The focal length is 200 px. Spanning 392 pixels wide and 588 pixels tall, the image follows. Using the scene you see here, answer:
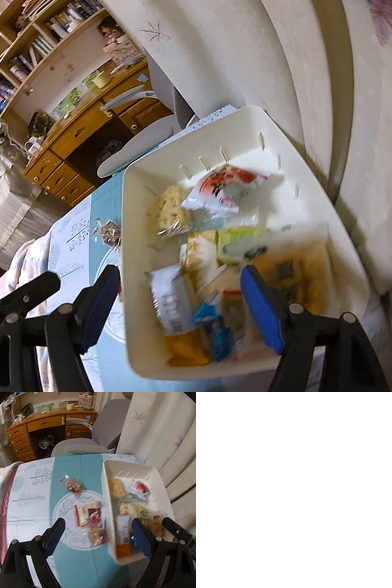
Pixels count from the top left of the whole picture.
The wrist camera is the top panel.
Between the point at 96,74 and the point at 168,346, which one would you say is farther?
the point at 96,74

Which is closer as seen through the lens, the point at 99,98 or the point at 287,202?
the point at 287,202

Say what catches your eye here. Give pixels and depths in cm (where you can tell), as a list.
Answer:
- blue wrapper (213, 327): 17.7 cm
- yellow bag (295, 277): 15.0 cm
- green packet (227, 238)

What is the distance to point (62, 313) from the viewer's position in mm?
59

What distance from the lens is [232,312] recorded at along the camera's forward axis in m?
0.186

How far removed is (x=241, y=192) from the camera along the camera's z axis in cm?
24.8

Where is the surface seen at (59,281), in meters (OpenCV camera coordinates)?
(-0.111, 0.068, 0.126)

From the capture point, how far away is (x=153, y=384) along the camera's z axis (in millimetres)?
195

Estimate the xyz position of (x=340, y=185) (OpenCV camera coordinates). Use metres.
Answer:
(0.174, -0.016, 0.198)

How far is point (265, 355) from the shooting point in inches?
5.33

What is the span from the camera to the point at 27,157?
3.943ft

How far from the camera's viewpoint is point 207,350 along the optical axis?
179mm

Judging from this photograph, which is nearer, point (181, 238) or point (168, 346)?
point (168, 346)

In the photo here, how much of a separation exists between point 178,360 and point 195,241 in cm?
15.9

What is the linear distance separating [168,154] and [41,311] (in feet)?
2.435

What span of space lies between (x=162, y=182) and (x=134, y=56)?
106.4cm

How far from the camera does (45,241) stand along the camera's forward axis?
67.9 centimetres

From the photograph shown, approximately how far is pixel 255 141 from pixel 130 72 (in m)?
0.939
